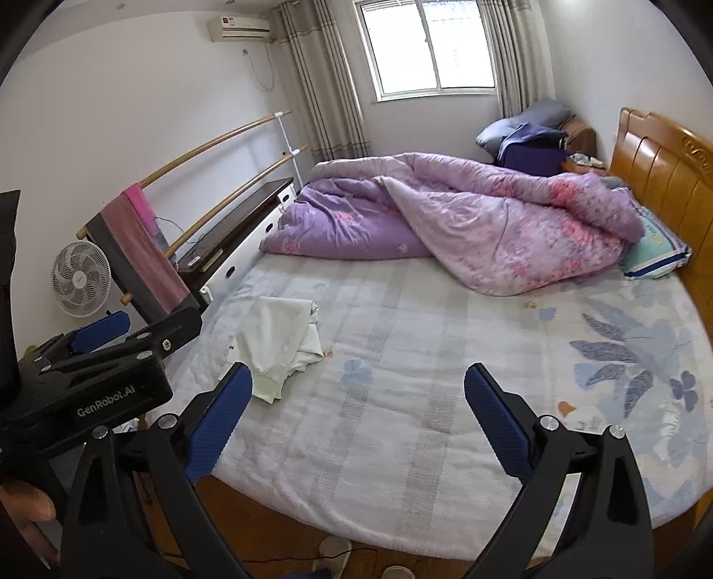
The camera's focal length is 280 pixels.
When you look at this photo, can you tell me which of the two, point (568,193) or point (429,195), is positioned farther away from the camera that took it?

point (429,195)

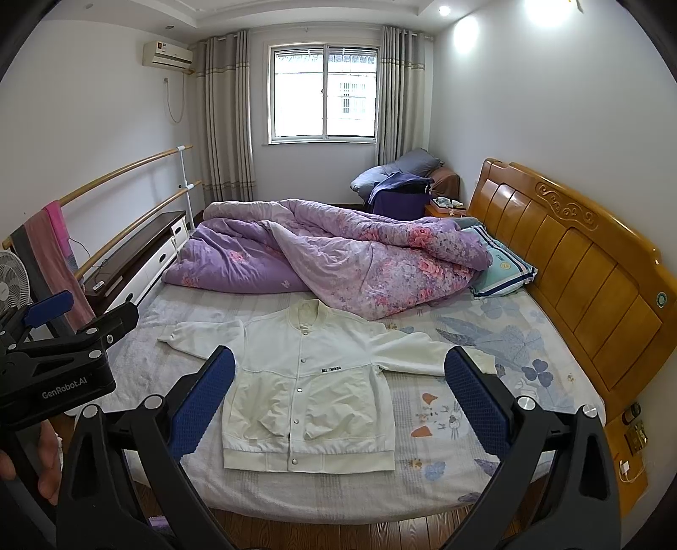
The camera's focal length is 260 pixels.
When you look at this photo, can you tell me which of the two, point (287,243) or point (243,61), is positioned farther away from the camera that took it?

point (243,61)

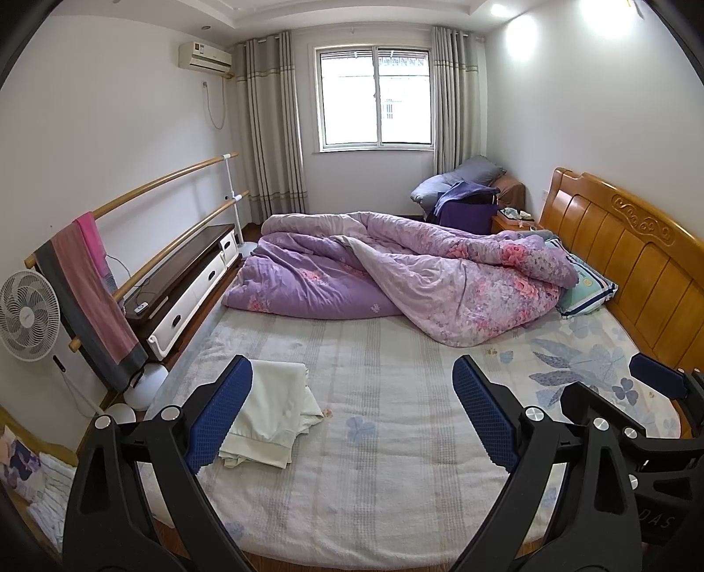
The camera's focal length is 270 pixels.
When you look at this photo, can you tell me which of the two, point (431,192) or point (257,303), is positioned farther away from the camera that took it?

point (431,192)

